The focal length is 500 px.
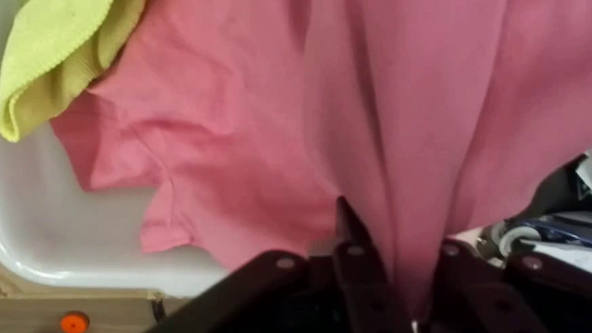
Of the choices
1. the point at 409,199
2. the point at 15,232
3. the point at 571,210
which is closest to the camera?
the point at 409,199

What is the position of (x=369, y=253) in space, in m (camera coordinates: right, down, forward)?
(0.019, 0.022, 0.128)

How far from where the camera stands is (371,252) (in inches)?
5.05

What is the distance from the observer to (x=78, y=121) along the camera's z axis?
287 mm

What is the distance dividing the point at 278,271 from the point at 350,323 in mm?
28

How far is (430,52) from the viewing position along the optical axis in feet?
0.441

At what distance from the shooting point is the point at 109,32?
255 millimetres

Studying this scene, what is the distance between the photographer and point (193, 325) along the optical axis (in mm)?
98

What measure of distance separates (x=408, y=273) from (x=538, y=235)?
2.130ft

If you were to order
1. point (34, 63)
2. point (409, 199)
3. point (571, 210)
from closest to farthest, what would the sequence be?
point (409, 199) → point (34, 63) → point (571, 210)

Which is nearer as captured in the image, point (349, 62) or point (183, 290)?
point (349, 62)

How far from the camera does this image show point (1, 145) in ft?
0.839

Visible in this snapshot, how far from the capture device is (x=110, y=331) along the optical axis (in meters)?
0.762

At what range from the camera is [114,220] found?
0.316 metres

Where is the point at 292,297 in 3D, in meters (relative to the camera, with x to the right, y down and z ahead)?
(-0.001, 0.031, 0.117)

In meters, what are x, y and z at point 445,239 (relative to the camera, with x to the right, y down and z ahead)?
(0.040, 0.020, 0.135)

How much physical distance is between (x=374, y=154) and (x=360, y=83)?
21mm

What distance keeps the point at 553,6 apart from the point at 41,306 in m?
0.795

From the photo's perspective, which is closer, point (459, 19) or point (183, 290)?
point (459, 19)

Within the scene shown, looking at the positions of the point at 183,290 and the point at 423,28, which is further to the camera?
the point at 183,290

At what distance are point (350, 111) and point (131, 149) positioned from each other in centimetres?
17.9

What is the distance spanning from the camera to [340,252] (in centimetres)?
12.7

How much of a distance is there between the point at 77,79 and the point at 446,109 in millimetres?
205
